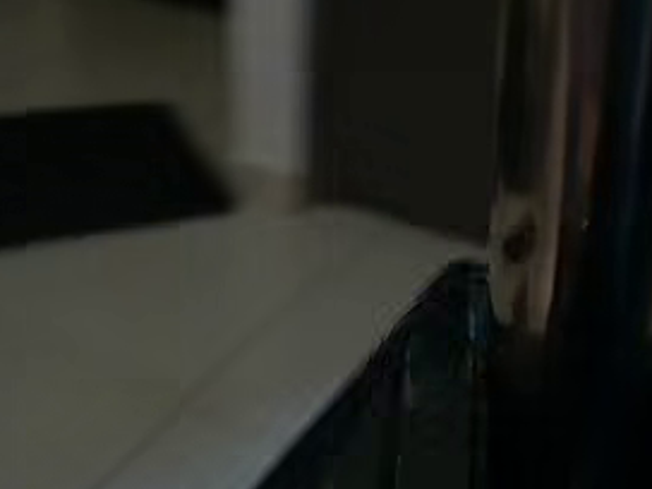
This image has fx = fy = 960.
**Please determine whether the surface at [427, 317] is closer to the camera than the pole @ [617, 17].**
no

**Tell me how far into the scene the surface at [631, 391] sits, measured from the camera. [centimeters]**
7.6 centimeters

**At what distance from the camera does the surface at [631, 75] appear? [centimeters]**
6.6 centimeters

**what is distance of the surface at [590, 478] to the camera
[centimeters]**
7.9 centimeters

